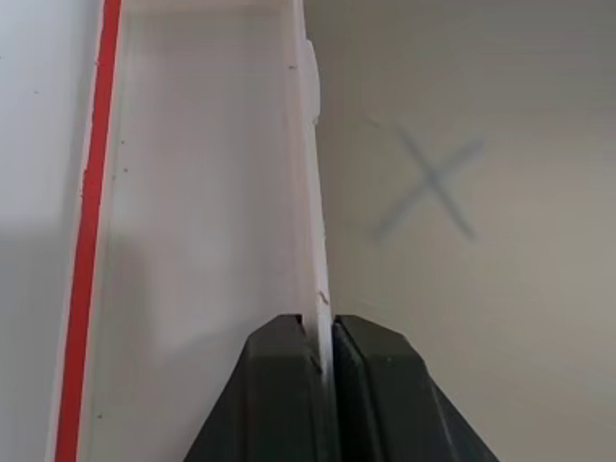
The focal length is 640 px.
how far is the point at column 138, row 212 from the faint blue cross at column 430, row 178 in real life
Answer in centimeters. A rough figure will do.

They're about 5 centimeters apart.

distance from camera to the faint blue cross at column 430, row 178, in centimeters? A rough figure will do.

The depth is 12 centimeters.

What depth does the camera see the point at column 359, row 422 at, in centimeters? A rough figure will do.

Estimated at 7 centimeters.

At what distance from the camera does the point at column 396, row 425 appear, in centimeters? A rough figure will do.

I'd estimate 7 centimeters.

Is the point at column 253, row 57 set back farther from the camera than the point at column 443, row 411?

yes

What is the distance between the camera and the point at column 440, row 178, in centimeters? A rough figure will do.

Roughly 12 centimeters from the viewpoint.

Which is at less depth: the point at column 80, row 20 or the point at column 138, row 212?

It looks like the point at column 138, row 212 is nearer.

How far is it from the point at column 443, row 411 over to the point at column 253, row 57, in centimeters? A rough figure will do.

Close to 9 centimeters.

